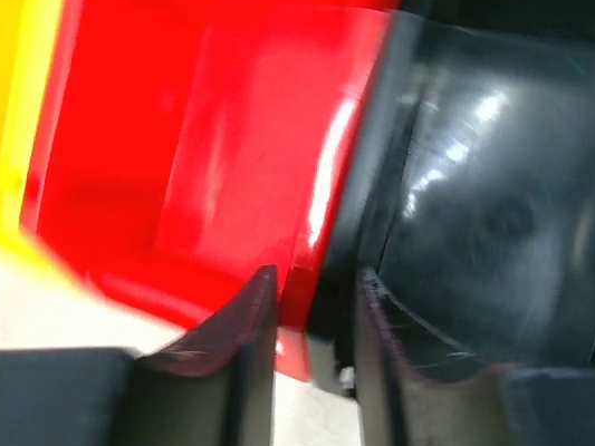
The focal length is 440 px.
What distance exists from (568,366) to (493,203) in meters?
0.173

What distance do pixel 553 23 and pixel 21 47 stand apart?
0.278 metres

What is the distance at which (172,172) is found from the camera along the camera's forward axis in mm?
235

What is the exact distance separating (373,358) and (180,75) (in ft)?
0.612

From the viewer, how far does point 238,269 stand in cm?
22.3

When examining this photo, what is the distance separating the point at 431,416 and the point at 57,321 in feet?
0.917

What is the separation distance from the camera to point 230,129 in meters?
0.225

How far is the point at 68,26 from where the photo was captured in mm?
172

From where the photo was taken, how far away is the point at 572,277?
0.594ft

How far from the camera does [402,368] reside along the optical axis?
65 millimetres

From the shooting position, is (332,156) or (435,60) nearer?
(332,156)

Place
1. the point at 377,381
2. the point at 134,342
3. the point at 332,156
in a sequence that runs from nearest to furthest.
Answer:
the point at 377,381
the point at 332,156
the point at 134,342

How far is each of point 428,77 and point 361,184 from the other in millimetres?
94

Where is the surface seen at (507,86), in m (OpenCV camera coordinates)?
(0.092, -0.060, 0.187)

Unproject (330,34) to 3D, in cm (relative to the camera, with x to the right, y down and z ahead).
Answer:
(1.6, -8.9, 20.6)

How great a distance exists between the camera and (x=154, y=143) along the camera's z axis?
221 millimetres

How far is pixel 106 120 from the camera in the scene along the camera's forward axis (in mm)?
195

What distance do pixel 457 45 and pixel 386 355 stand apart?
16.6 centimetres

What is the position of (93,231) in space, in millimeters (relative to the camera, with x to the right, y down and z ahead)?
(-92, 4, 203)

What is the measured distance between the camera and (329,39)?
0.207 metres

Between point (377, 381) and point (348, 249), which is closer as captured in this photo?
point (377, 381)

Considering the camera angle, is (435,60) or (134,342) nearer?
(435,60)

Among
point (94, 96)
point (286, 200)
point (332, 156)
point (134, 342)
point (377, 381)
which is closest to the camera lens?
point (377, 381)
